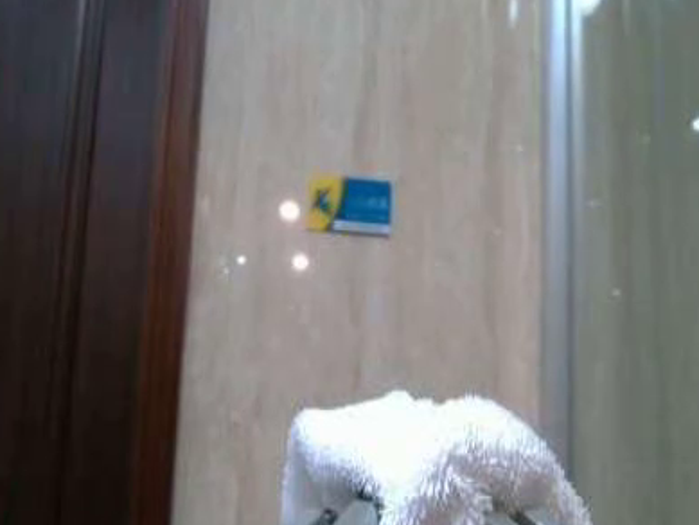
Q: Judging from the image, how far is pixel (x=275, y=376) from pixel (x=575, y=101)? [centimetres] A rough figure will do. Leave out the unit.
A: 54
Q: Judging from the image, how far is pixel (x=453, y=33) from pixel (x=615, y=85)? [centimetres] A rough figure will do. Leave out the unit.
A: 26
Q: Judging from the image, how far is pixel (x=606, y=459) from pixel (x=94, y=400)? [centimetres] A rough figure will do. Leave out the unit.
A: 76
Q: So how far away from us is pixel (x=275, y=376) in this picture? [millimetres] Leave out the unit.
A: 827
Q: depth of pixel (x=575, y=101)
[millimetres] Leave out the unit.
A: 870
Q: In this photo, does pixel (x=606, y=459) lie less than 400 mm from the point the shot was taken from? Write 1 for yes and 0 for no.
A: 0
